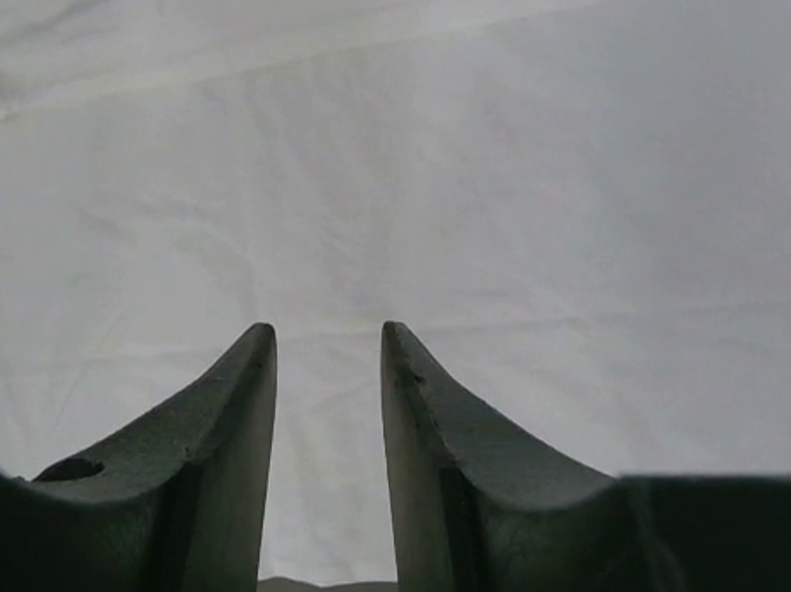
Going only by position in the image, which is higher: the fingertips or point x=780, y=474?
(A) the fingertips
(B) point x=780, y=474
(A) the fingertips
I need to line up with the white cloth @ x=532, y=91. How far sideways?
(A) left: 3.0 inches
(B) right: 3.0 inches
(B) right: 3.0 inches
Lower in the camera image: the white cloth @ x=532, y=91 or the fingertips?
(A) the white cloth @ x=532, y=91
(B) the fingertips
(B) the fingertips
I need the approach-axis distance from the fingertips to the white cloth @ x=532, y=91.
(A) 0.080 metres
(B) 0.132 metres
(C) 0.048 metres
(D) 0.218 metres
(B) 0.132 metres
